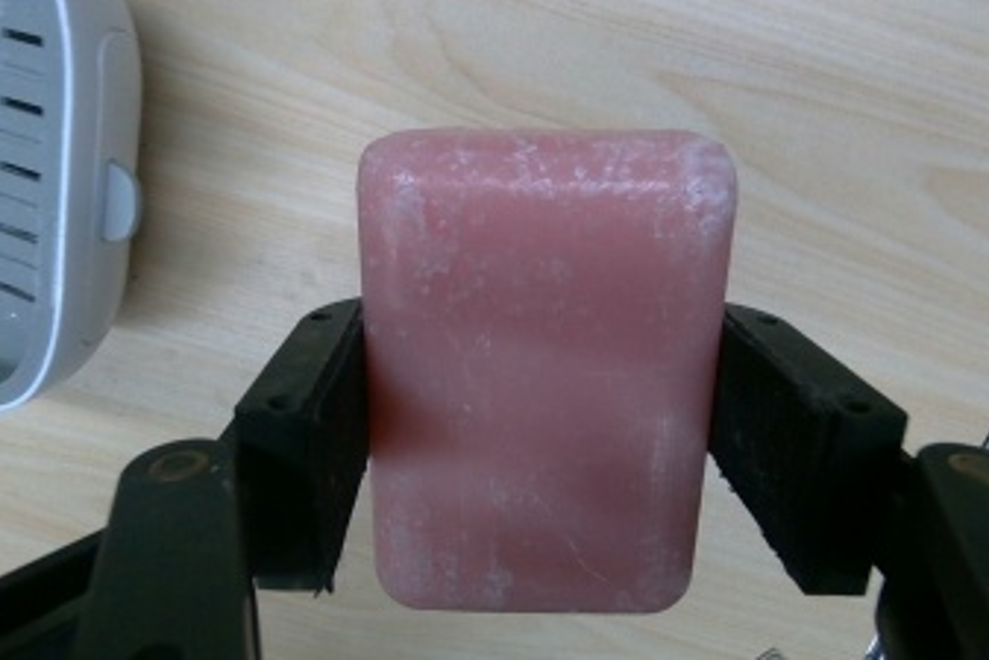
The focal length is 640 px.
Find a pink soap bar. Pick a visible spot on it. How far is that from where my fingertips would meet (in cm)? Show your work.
Where the fingertips would meet: pixel (530, 344), depth ≈ 11.2 cm
Pink soap bar: pixel (547, 236), depth ≈ 7.8 cm
Forward = object depth - fingertip depth = 7.8 - 11.2 = -3.4 cm
Right of the fingertips ≈ -0.1 cm
Down from the fingertips ≈ -1.5 cm
Total distance = √(forward² + right² + down²) = √((-3.4)² + (-0.1)² + (-1.5)²) = 3.7 cm
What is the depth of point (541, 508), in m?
0.087
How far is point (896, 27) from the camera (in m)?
0.181
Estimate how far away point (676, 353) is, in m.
0.081
